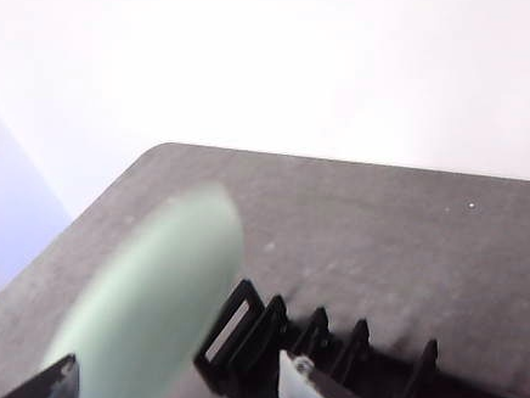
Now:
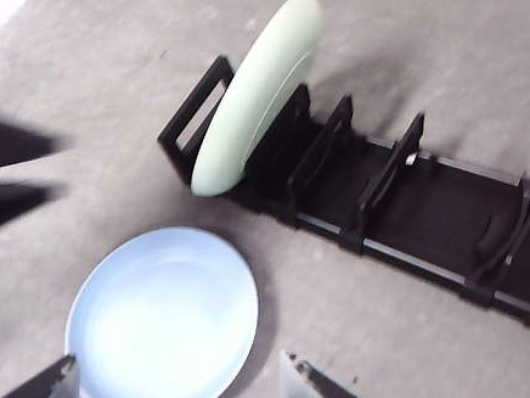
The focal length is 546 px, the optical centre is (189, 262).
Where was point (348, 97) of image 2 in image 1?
[363, 321]
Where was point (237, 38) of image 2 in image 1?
[259, 260]
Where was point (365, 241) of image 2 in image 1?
out of view
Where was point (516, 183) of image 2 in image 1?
out of view
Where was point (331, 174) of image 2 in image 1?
[354, 390]
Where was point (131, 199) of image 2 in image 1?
out of view
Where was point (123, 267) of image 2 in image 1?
out of view
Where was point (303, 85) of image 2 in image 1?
[320, 308]
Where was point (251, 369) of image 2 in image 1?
out of view
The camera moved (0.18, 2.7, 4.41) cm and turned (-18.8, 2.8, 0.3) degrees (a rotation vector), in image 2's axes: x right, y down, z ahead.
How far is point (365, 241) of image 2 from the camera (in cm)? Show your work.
Match in image 1: out of view, so can't triangulate
Depth ~ 49.0 cm
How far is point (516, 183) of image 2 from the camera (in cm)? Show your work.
Match in image 1: out of view, so can't triangulate
Depth ~ 46.4 cm
